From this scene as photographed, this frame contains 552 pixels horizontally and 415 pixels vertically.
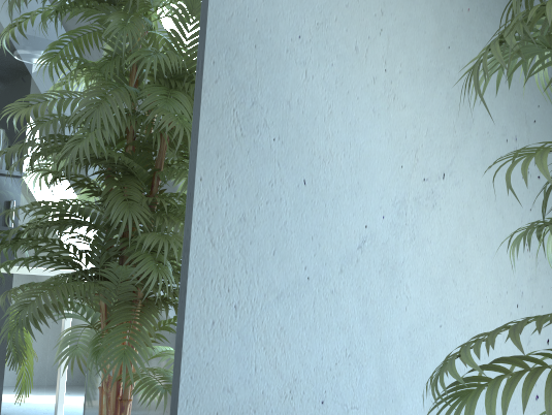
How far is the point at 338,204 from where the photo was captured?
7.23 ft

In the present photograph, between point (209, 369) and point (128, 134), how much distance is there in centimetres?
53

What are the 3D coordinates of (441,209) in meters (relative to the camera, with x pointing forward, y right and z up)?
(2.40, 0.44, 0.00)

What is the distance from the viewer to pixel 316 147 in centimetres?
217

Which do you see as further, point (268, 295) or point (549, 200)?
point (549, 200)

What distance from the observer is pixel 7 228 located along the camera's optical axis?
1772 millimetres

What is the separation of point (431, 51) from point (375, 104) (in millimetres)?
257

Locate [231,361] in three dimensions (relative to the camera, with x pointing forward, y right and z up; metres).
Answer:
(2.02, -0.10, -0.34)

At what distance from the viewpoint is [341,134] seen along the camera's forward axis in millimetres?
2216

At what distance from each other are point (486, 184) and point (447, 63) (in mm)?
352

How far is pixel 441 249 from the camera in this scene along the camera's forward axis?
2394 mm

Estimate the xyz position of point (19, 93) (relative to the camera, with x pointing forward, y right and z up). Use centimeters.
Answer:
(180, -49, 22)

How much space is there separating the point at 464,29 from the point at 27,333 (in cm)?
141

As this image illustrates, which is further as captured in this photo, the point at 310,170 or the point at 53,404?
the point at 310,170

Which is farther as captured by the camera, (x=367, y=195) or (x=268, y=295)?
(x=367, y=195)

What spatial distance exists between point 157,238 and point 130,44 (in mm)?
405

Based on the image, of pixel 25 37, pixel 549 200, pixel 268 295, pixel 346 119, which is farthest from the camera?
pixel 549 200

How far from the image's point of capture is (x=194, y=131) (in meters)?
2.01

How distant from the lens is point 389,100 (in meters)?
2.31

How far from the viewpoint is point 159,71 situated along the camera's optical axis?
77.3 inches

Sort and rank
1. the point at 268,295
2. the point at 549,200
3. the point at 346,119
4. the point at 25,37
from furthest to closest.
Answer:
the point at 549,200 > the point at 346,119 > the point at 268,295 > the point at 25,37

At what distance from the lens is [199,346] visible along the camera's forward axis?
6.47ft

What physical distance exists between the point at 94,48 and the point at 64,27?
70 mm
